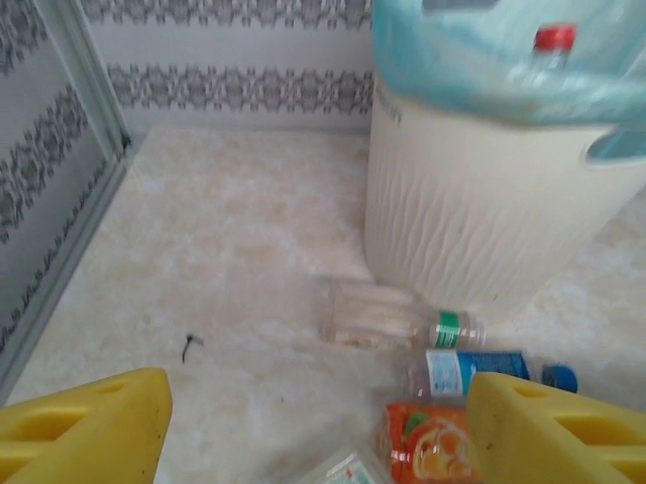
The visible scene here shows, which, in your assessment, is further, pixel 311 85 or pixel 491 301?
pixel 311 85

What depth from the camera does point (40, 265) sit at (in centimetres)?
52.6

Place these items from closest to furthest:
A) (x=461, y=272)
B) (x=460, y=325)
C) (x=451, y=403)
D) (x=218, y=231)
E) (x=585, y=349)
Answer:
(x=451, y=403) → (x=461, y=272) → (x=460, y=325) → (x=585, y=349) → (x=218, y=231)

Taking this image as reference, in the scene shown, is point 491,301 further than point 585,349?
No

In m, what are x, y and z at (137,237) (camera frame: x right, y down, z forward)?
(-0.235, -0.010, 0.520)

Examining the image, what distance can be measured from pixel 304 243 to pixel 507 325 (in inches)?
10.26

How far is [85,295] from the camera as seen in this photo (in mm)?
462

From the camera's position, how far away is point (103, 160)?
0.670 m

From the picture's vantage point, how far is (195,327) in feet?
1.439

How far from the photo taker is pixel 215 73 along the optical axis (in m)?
0.607

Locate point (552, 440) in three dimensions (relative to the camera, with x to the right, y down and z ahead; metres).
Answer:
(0.038, 0.031, 0.063)

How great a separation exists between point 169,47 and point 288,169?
0.248 meters

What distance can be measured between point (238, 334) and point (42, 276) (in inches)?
11.91

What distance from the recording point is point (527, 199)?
11.04 inches

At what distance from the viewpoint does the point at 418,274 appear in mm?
402

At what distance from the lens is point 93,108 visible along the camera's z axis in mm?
620

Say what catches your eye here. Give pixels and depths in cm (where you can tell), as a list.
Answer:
- orange-labelled bottle (428, 444): 31.1 cm
- blue-labelled bottle (485, 365)
- clear bottle (404, 325)

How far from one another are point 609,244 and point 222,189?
542mm
